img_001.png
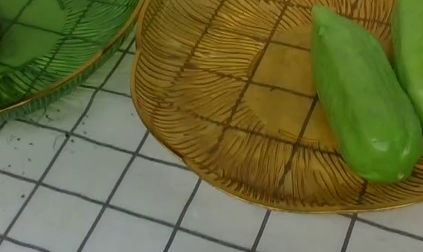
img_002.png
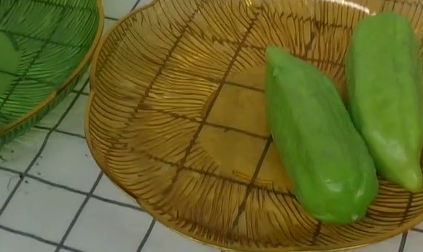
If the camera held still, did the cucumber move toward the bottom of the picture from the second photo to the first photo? no
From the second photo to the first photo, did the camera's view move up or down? down
